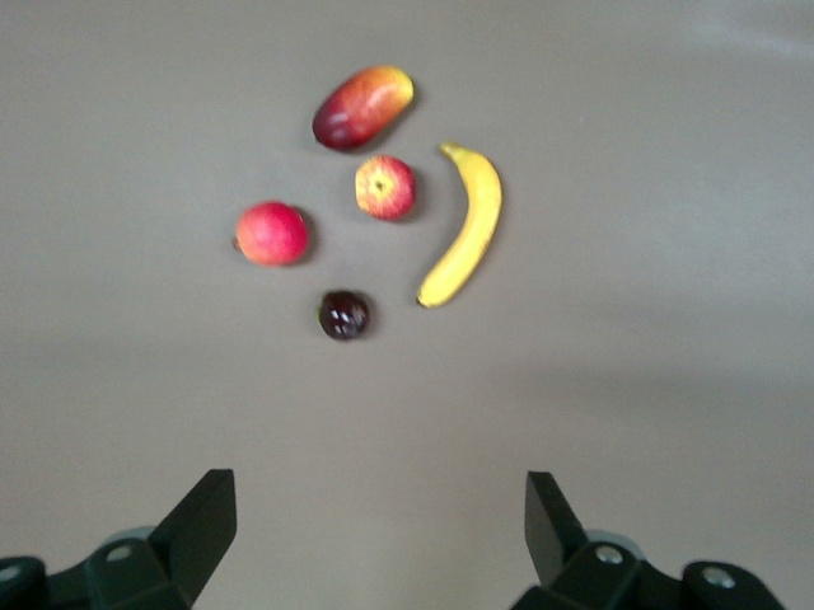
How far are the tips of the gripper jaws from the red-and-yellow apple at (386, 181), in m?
About 0.417 m
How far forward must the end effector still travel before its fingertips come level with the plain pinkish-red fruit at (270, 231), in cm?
About 39.2 cm
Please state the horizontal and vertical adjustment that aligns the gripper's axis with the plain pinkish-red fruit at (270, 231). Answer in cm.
14.6 cm left; 11.5 cm up
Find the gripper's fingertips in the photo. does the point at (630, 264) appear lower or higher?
Higher
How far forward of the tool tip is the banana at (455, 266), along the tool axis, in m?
About 0.401 m
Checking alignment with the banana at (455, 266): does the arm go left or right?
Right
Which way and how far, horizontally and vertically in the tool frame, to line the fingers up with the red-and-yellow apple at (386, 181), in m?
0.017 m left; 0.168 m up
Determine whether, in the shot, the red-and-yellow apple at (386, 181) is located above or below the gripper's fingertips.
Above
